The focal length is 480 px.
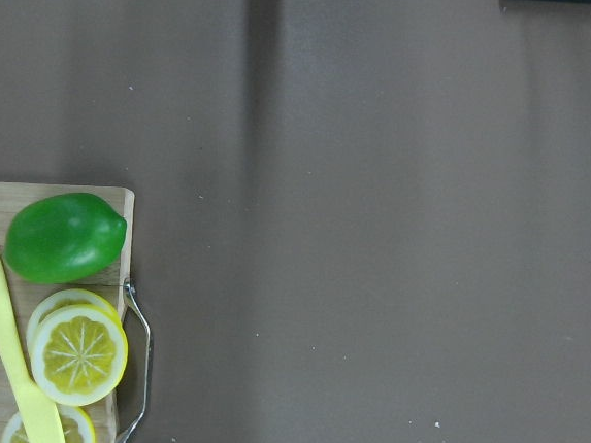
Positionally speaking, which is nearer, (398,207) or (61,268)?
(61,268)

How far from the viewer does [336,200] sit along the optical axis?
0.335 meters

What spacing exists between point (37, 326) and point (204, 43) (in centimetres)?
22.1

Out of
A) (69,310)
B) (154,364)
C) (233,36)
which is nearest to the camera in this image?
(69,310)

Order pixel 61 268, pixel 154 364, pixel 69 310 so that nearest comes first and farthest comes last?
pixel 61 268 → pixel 69 310 → pixel 154 364

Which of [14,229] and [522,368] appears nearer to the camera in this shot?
[14,229]

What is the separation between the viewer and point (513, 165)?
1.118ft

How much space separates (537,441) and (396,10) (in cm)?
31.9

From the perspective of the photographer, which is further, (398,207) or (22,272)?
(398,207)

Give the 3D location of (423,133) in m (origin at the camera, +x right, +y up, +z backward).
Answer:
(0.091, 0.063, -0.341)

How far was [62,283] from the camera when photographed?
1.012 ft

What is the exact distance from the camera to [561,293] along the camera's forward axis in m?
0.333

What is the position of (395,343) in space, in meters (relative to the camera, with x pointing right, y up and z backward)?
(0.069, -0.084, -0.327)

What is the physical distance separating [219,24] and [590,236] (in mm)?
305

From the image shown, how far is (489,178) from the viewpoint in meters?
0.339

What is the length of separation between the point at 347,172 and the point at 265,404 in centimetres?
16.9

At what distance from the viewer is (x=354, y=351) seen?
32.6 centimetres

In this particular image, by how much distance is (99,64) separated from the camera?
340 mm

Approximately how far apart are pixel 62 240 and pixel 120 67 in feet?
0.461

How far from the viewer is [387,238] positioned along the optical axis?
1.095 ft

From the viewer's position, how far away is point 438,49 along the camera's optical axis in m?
0.347

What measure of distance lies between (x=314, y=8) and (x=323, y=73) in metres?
0.049

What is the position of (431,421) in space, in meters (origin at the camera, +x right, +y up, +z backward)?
(0.093, -0.137, -0.323)
